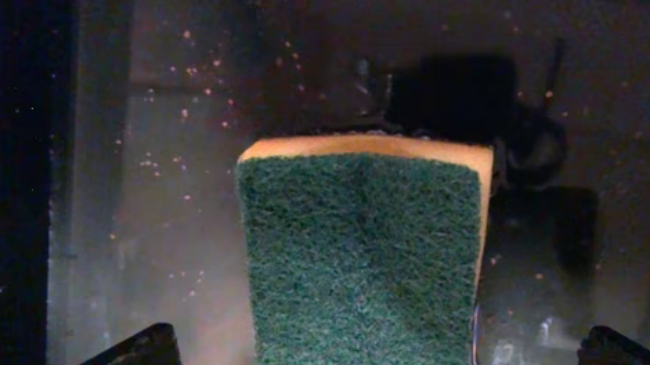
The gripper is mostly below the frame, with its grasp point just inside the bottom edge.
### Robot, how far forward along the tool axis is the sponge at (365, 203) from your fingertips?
0.01 meters.

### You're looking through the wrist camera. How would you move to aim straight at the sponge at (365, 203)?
0.00 meters left, then 0.03 meters up.

